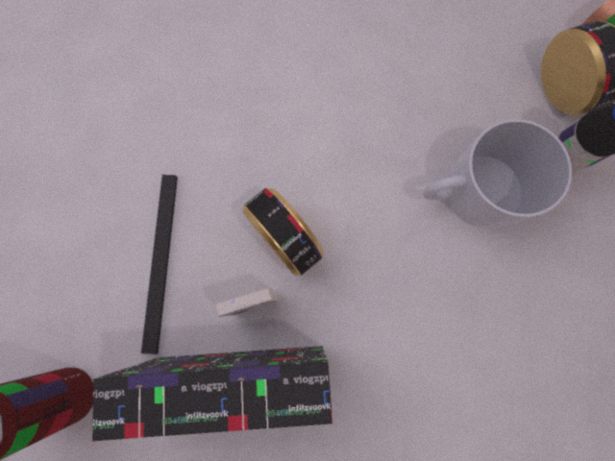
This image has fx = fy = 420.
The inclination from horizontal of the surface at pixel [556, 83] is 90 degrees.
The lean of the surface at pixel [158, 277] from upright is 90 degrees.
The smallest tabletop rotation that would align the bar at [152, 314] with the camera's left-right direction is 87 degrees.
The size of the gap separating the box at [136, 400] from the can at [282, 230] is 7 cm.
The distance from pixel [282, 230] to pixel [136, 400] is 16 cm.
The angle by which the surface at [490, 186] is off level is 0 degrees.
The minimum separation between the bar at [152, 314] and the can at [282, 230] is 8 cm.
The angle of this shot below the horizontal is 80 degrees.
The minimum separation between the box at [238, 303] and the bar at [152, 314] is 7 cm.
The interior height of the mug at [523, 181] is 8 cm.
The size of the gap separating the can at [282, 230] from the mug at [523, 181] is 11 cm.
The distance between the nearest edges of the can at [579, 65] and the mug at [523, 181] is 7 cm.
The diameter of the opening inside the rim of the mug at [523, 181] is 8 cm.
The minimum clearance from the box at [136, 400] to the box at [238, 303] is 4 cm.
